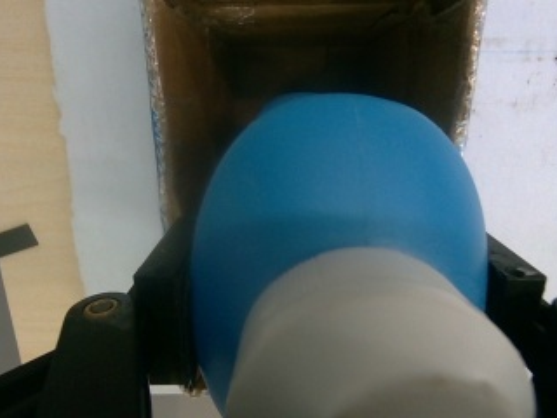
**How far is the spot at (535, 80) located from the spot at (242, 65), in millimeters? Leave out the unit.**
219

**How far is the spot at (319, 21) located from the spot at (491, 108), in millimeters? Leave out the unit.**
176

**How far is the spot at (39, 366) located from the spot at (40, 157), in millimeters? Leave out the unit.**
290

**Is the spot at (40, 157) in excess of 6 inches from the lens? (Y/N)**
Y.

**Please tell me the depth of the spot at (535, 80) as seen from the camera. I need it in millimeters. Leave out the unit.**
280

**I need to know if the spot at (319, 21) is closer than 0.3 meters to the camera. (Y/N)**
Y.

